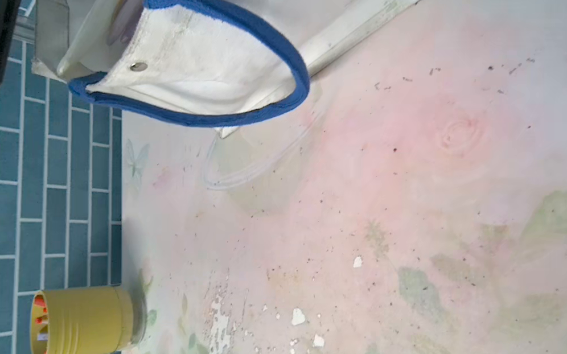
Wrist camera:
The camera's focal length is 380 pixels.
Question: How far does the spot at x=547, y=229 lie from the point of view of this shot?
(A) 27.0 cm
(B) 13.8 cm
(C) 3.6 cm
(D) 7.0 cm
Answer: A

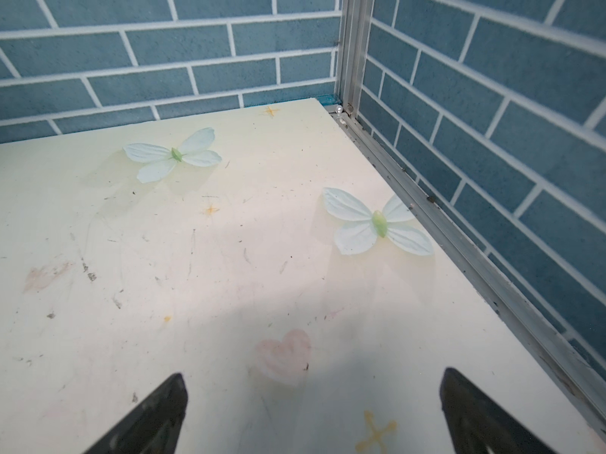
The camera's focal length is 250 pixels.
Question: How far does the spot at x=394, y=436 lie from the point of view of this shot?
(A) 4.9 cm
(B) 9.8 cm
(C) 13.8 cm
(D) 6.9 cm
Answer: C

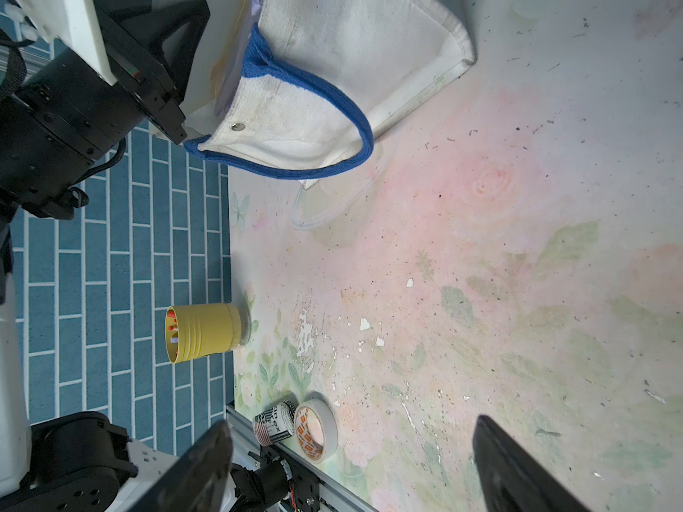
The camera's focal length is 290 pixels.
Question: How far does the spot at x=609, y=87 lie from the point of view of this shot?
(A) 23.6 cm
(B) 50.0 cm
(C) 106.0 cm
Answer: A

